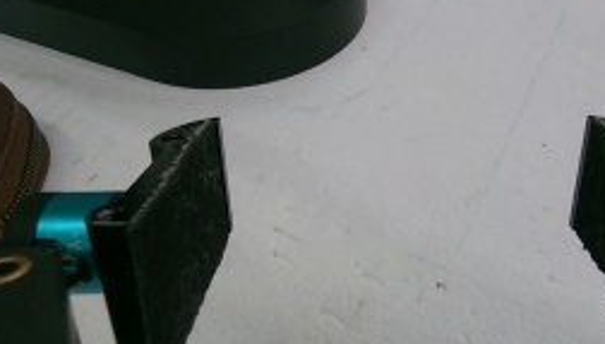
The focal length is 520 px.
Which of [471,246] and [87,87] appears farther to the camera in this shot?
[87,87]

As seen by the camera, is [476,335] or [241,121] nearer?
[476,335]

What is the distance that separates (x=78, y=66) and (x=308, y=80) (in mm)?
122

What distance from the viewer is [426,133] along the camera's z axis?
0.229 meters

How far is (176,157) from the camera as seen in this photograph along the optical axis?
97 mm

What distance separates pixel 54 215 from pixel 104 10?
0.269 metres

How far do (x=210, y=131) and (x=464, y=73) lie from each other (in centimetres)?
18.0

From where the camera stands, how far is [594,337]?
0.513ft

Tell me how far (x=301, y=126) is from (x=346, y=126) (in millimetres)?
21

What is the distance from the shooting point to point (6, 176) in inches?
7.79

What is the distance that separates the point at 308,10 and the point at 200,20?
0.063 m

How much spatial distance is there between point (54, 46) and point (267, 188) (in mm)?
161

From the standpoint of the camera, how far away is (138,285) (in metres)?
0.079

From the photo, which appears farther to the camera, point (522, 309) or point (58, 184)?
point (58, 184)

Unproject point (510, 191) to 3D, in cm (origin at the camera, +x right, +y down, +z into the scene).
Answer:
(8.3, 0.8, 20.1)

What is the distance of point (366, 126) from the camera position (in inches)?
9.29

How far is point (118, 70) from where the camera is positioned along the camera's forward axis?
28.0 cm

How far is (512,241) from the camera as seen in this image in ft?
0.607

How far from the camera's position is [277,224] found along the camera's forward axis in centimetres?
20.1

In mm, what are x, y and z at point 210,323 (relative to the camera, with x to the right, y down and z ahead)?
(-30, 50, 175)

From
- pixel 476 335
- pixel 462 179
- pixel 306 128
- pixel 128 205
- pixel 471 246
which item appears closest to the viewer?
pixel 128 205

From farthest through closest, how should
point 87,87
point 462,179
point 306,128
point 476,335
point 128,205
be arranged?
1. point 87,87
2. point 306,128
3. point 462,179
4. point 476,335
5. point 128,205

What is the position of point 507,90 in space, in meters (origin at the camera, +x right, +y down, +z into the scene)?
(0.100, -0.040, 0.246)
